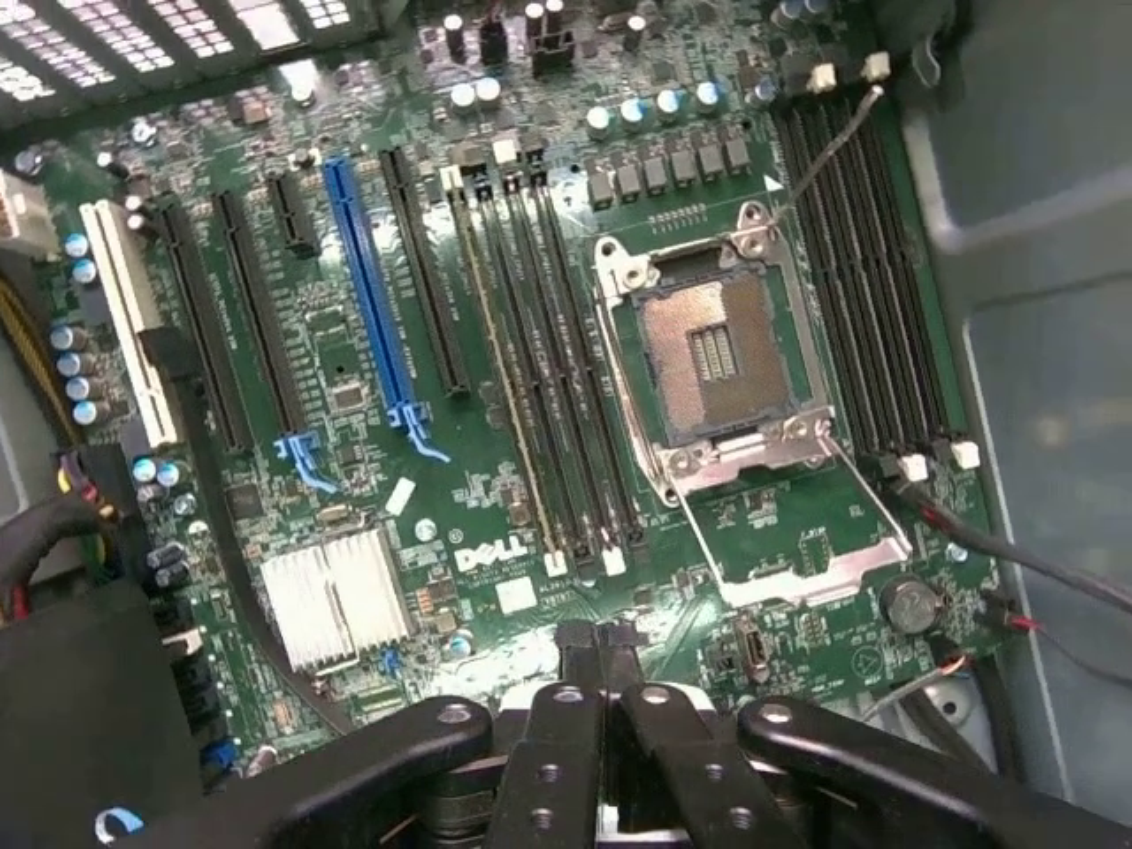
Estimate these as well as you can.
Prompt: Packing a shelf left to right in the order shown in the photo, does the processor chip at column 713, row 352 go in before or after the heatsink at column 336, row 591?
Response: After

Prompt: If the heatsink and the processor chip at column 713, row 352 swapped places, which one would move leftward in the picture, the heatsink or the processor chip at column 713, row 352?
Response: The processor chip

